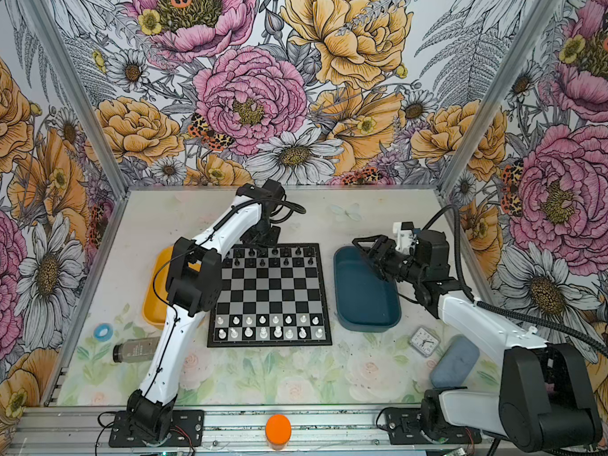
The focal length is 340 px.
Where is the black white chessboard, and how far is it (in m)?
(268, 294), 0.947 m
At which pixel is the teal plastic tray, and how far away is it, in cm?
(367, 301), 93.0 cm
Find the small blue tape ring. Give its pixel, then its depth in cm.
(103, 332), 89.0 cm
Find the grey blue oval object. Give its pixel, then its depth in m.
(454, 365), 0.812 m
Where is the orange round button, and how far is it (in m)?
(278, 428), 0.670 m
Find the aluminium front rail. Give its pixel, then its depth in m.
(60, 429), 0.769 m
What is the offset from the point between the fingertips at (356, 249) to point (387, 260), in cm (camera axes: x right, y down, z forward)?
4.7, 1.8, -9.2
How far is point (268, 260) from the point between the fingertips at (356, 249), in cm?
27.6
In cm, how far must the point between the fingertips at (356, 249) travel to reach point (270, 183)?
27.9
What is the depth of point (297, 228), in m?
1.123
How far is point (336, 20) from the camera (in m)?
0.854
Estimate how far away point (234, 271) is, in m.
0.999
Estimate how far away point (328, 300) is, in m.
0.950
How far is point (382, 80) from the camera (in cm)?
97.1
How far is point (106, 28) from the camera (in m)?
0.860
